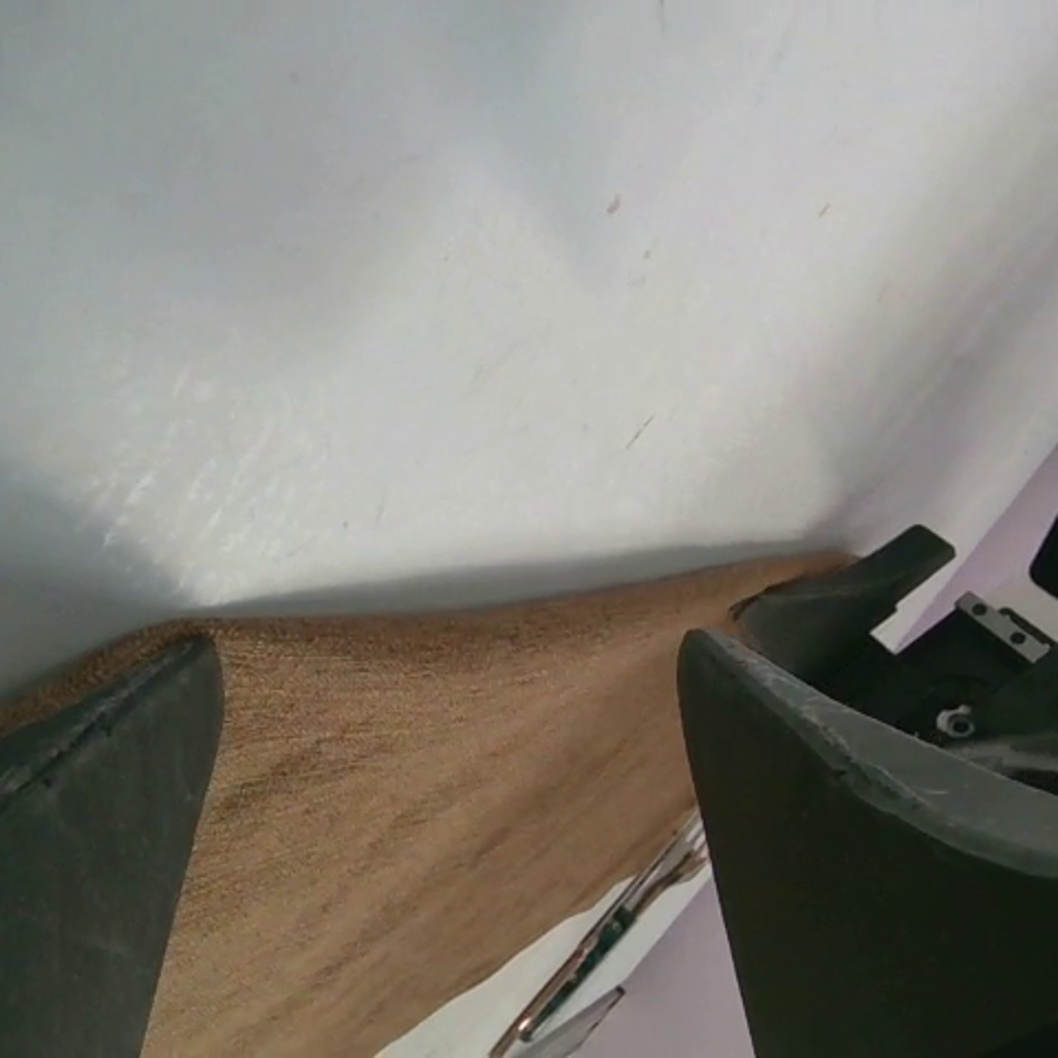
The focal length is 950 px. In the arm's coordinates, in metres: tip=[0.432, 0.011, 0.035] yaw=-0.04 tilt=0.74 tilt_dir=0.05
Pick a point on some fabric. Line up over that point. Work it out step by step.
Fabric: at (452, 781)
Going straight down, the gripper lands at: (336, 561)
Error right in the picture ≈ 0.027 m
Error up in the picture ≈ -0.110 m
Picture right, in the arm's axes = (cos(yaw), sin(yaw)) = (cos(-0.04), sin(-0.04)) = (0.999, -0.040)
Picture up, in the arm's axes = (-sin(yaw), cos(yaw)) = (0.040, 0.999)
Move = error right · picture right + error up · picture up = 0.027 · (0.999, -0.040) + (-0.110) · (0.040, 0.999) = (0.023, -0.111) m
Target = tip + move = (0.432, 0.011) + (0.023, -0.111) = (0.455, -0.100) m
Distance to move = √(0.023² + (-0.111)²) = 0.113 m
Lined up already (within 0.02 m)? 0.113 ≥ 0.02, so no
